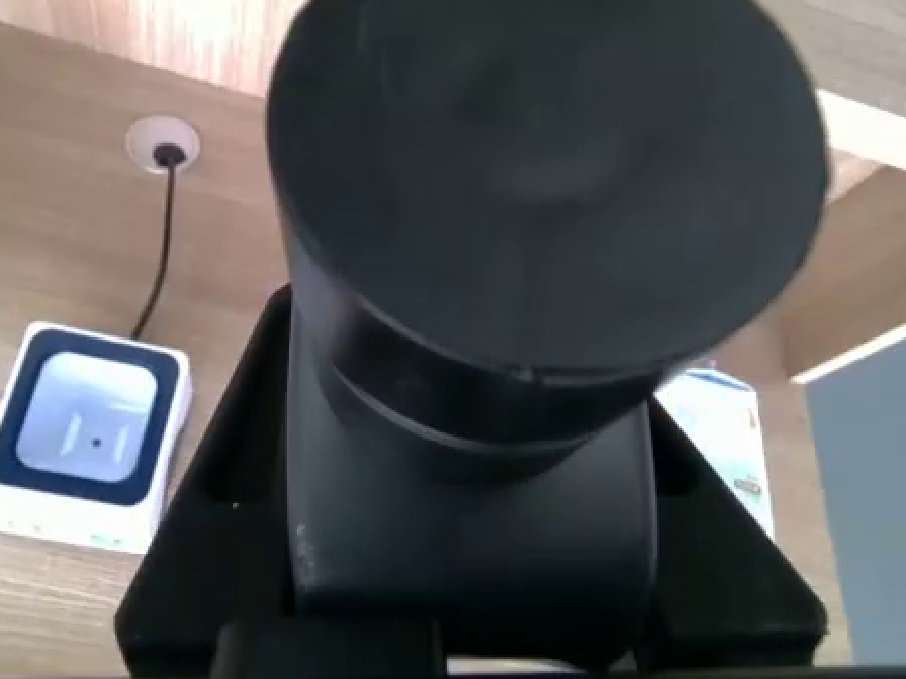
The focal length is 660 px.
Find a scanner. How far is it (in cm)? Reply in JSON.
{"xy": [89, 427], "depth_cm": 38.1}
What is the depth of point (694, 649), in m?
0.07
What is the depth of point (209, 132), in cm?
55.2
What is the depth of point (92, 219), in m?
0.49
